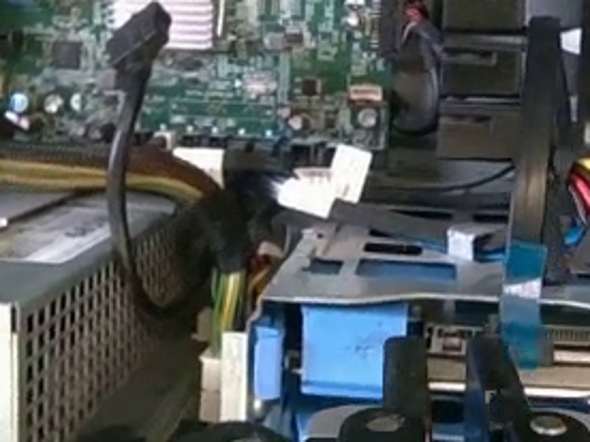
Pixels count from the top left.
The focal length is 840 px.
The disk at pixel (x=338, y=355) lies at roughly 21.9 cm from the camera.
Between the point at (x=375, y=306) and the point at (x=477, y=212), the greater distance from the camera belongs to the point at (x=477, y=212).
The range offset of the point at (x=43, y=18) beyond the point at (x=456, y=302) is 13.0 cm.
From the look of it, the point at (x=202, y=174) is 29.3 cm from the camera.
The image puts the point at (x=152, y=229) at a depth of 32.7 cm.
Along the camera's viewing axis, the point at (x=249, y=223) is 30.7 cm out.
